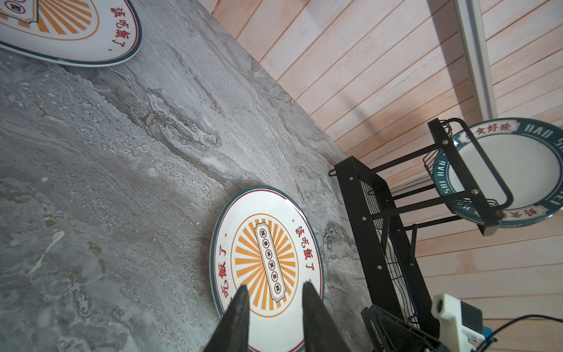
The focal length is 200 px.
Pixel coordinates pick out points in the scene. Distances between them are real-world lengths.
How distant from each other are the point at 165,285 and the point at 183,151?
0.143 metres

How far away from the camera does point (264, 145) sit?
37.5 centimetres

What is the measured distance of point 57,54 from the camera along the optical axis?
182mm

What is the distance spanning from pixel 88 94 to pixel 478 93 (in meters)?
0.792

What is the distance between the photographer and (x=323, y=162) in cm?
53.7

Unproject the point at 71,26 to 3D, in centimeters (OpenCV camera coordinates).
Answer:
(-21.2, -15.1, 20.5)

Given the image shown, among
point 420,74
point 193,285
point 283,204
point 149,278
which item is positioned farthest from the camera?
point 420,74

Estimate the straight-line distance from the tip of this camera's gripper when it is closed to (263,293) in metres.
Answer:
0.178

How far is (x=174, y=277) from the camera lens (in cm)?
19.2

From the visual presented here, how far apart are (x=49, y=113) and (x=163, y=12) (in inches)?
9.73

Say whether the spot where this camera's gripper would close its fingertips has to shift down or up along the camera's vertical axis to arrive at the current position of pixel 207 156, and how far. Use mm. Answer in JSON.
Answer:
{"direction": "up", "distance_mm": 83}

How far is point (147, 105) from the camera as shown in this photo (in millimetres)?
238

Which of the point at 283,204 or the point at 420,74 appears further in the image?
the point at 420,74

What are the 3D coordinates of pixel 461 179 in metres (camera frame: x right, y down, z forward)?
(0.322, -0.003, 0.341)

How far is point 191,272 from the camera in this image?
0.669 feet

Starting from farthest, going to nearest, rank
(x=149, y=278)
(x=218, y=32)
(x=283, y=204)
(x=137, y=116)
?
(x=218, y=32)
(x=283, y=204)
(x=137, y=116)
(x=149, y=278)

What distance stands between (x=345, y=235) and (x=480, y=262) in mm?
533

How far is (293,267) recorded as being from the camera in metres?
0.305

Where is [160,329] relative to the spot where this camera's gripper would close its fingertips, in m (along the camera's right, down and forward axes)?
(-0.098, 0.068, 0.076)

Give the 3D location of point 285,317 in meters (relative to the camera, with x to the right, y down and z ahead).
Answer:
(0.012, 0.170, 0.264)

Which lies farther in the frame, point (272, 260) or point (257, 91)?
point (257, 91)

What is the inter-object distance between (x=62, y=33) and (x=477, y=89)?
79.8 centimetres

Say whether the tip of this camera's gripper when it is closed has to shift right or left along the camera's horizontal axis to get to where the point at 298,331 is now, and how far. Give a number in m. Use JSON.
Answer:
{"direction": "right", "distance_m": 0.032}

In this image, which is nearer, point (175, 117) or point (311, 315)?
point (311, 315)

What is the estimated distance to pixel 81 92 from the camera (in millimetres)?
194

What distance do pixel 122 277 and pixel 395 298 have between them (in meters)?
0.419

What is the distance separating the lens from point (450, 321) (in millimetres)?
268
